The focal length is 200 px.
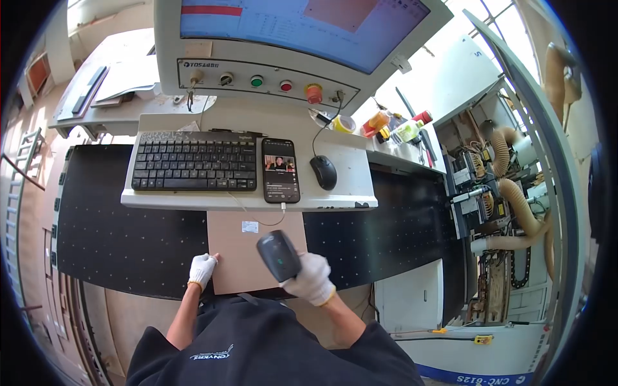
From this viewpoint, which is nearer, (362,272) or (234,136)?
(234,136)

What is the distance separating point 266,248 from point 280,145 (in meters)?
0.25

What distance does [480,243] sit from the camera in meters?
1.04

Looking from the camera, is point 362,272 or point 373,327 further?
point 362,272

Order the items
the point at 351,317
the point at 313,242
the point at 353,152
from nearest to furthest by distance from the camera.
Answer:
the point at 351,317 → the point at 353,152 → the point at 313,242

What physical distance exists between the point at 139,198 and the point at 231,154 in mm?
221

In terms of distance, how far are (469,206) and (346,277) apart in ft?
3.63

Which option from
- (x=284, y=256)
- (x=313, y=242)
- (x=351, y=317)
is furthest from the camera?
(x=313, y=242)

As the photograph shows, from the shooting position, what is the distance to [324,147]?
1.757 feet

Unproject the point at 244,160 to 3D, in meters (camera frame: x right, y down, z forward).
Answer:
(-0.123, -0.070, 0.413)

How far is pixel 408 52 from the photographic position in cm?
31.7

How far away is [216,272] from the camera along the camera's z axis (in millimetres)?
563

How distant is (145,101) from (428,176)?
6.150 ft

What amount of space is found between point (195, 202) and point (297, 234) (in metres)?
0.47

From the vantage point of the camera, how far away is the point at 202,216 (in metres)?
0.64

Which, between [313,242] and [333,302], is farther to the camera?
[313,242]

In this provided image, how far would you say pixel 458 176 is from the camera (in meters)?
1.19

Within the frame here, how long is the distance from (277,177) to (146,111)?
21.26 inches

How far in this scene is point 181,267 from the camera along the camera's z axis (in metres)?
0.57

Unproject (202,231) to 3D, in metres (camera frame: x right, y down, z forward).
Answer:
(-0.352, 0.140, 0.637)

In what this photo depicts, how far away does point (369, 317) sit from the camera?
163.1 cm

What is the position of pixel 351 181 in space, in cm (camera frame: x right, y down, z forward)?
(13.7, -3.2, 53.3)

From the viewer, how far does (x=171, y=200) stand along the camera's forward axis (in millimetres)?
331
